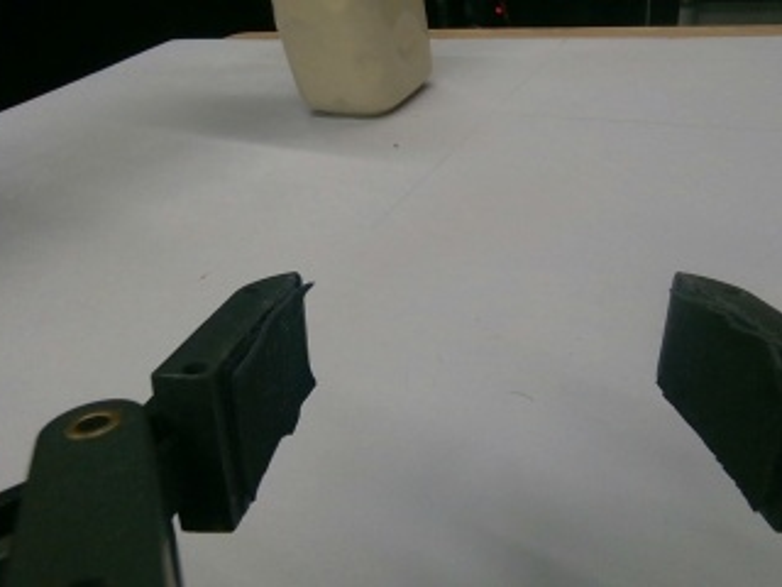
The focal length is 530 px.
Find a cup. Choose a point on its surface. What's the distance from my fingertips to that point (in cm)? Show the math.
Where the fingertips would meet: pixel (482, 334), depth ~ 11.2 cm
Cup: pixel (353, 57), depth ~ 32.6 cm
Forward = object depth - fingertip depth = 32.6 - 11.2 = 21.4 cm
Right of the fingertips ~ -6.3 cm
Down from the fingertips ~ -15.5 cm
Total distance = sqrt(forward**2 + right**2 + down**2) = sqrt(21.4**2 + (-6.3)**2 + (-15.5)**2) = 27.2 cm
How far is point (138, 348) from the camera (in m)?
0.212
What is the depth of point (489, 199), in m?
0.256
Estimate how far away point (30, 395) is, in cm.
20.2
